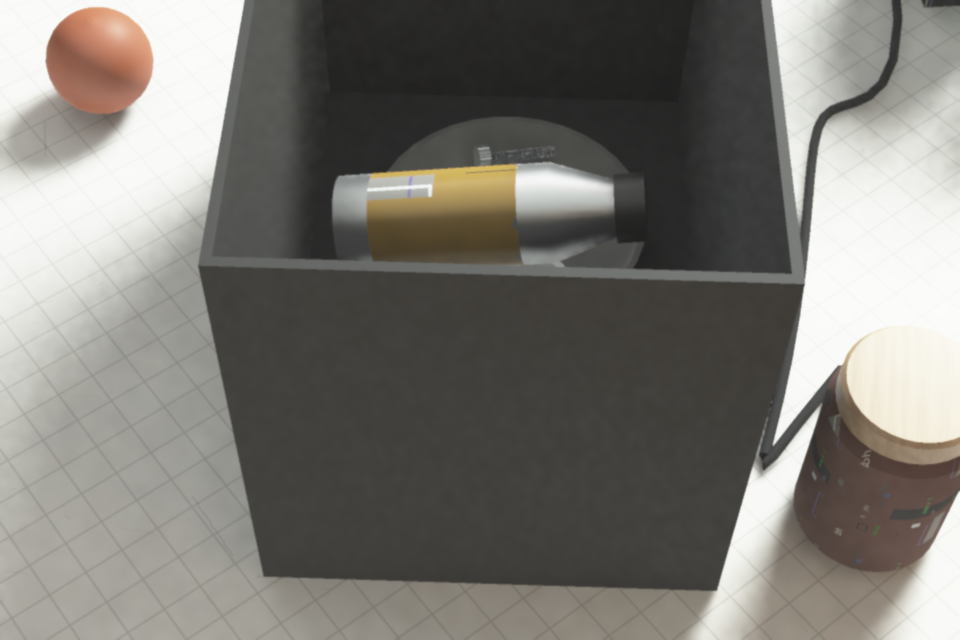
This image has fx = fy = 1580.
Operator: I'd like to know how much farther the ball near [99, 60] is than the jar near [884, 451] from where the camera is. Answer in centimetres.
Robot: 19.3 cm more distance.
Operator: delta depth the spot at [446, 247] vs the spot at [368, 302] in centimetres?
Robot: by 14.1 cm
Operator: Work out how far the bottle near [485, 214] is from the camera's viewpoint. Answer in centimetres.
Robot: Roughly 66.9 cm from the viewpoint.
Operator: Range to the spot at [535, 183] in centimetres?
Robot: I'd say 66.9 cm.
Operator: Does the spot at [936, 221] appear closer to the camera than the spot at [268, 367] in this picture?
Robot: No.
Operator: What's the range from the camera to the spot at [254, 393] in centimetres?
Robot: I'd say 58.1 cm.
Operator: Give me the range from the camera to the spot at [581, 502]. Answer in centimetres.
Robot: I'd estimate 63.8 cm.
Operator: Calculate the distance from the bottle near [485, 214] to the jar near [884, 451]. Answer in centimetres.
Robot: I'd say 19.0 cm.
